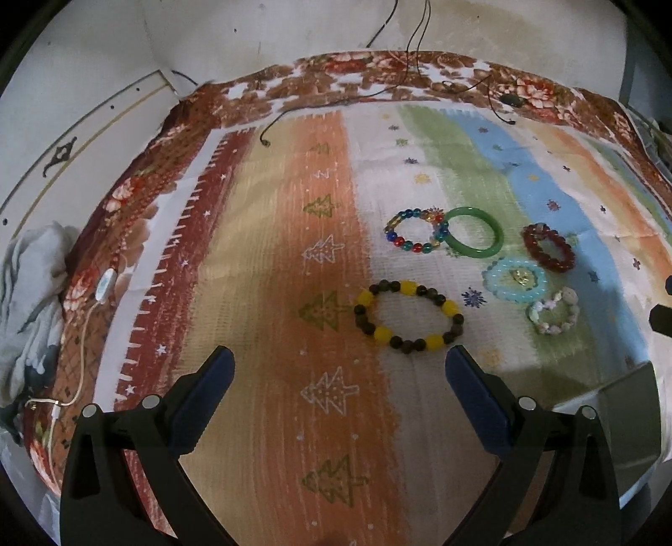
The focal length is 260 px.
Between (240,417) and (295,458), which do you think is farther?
(240,417)

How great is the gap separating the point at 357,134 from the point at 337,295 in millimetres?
315

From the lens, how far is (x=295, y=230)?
276 mm

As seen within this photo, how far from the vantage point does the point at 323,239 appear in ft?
0.868

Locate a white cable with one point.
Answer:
(101, 294)

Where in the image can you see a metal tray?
(629,424)

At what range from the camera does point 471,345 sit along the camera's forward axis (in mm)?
182

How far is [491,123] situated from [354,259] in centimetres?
47.3

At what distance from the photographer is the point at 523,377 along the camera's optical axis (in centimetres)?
15.8

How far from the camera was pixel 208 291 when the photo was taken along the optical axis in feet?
0.789

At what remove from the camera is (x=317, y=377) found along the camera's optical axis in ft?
0.596

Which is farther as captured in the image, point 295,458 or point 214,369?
point 295,458

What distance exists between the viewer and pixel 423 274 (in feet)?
0.744

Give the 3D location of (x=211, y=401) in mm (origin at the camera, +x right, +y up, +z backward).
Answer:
(-49, -48, -82)

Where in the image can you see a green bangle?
[473,231]

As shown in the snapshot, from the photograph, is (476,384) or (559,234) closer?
(476,384)

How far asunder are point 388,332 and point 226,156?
0.429m

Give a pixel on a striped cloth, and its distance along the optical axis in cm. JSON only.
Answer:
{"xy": [273, 252], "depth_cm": 26.1}

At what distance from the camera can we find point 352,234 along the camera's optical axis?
26.3 cm

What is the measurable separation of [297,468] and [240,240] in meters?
0.237

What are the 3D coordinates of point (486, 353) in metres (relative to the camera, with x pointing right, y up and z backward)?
(0.117, -0.060, -0.176)
